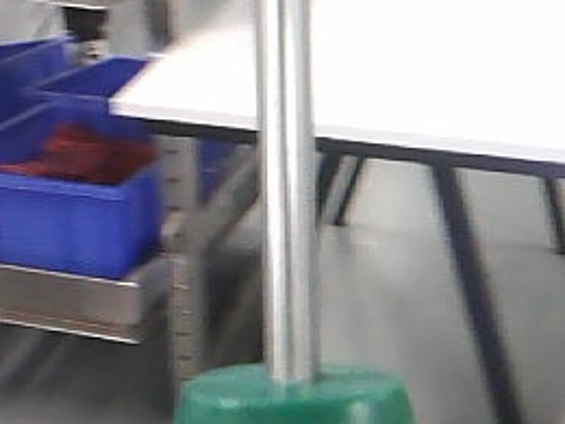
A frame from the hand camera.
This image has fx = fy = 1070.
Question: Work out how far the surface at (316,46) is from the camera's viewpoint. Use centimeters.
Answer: 145.3 cm

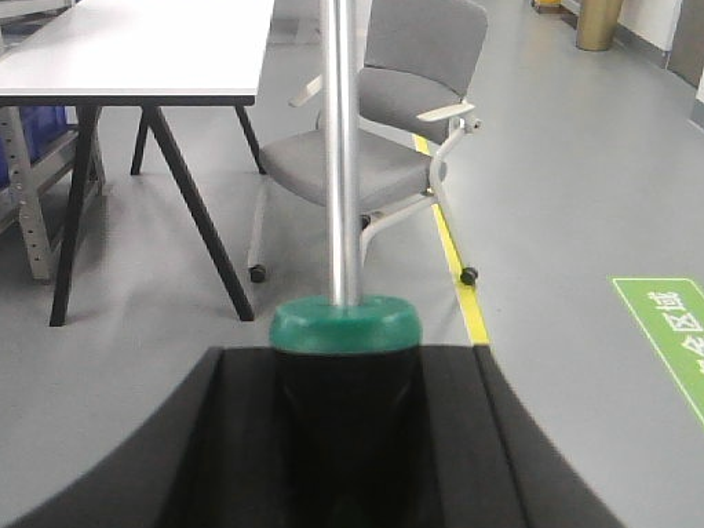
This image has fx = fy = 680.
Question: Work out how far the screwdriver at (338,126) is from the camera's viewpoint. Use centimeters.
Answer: 13.6 cm

